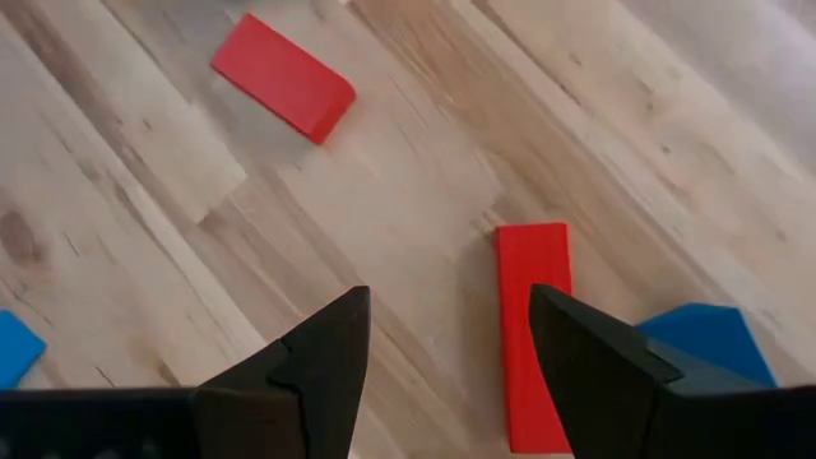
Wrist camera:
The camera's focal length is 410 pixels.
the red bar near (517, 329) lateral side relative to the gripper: right
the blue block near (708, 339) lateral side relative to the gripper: right
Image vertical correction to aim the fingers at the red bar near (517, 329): down
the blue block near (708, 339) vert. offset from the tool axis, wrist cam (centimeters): down: 3.6
